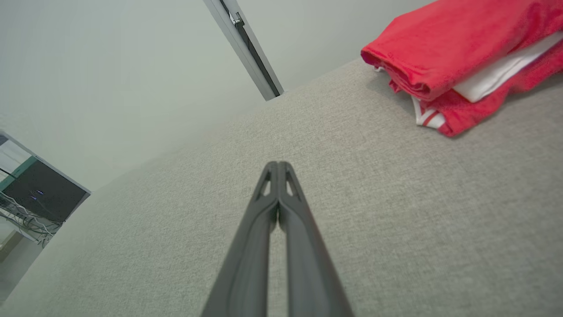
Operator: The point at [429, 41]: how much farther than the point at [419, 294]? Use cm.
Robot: 7.9 centimetres.
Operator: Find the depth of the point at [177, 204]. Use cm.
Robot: 28.3 centimetres.
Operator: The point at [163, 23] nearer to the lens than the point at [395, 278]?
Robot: No.
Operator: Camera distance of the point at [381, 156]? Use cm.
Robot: 18.3 centimetres.
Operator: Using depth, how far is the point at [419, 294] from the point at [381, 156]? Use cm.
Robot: 10.3 centimetres.
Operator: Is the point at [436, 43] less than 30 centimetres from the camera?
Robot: Yes.
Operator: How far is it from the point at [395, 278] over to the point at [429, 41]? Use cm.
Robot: 20.0 centimetres.
